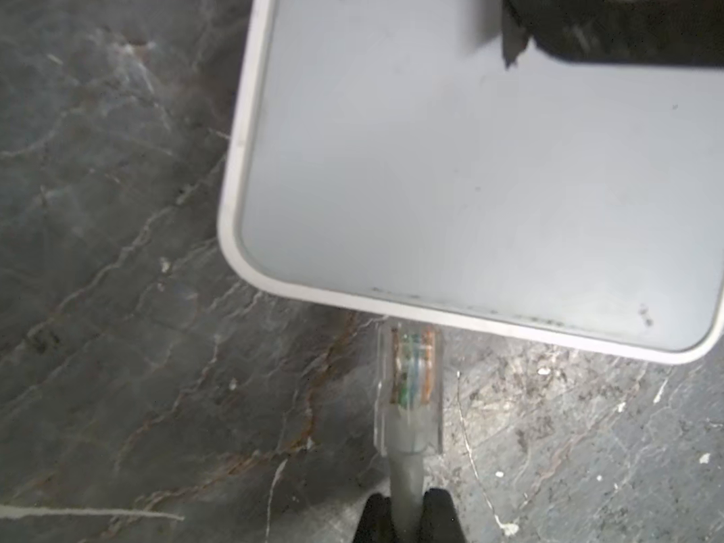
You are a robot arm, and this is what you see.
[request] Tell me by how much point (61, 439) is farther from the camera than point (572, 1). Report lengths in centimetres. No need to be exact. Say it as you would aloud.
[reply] four centimetres
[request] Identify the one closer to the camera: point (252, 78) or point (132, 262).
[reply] point (252, 78)
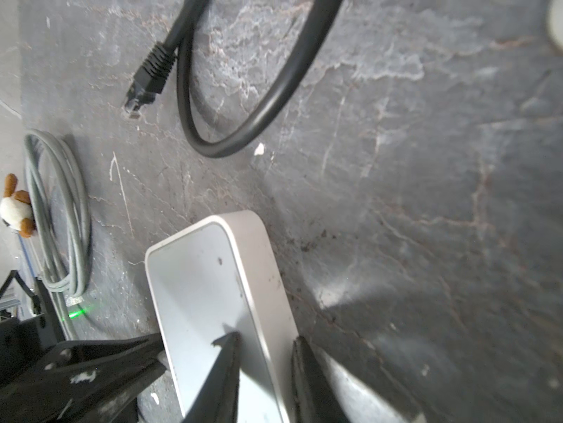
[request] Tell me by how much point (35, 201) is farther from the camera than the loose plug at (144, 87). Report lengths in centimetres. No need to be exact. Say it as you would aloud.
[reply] nineteen centimetres
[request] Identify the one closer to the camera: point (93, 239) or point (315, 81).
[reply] point (315, 81)
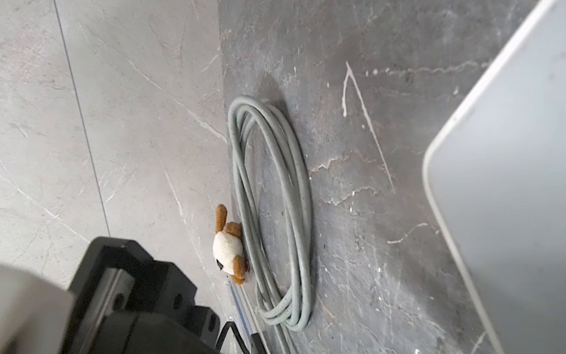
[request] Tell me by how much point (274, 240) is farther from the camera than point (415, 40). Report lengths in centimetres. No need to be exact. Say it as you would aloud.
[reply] twenty-three centimetres
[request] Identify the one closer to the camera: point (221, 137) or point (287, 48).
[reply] point (287, 48)
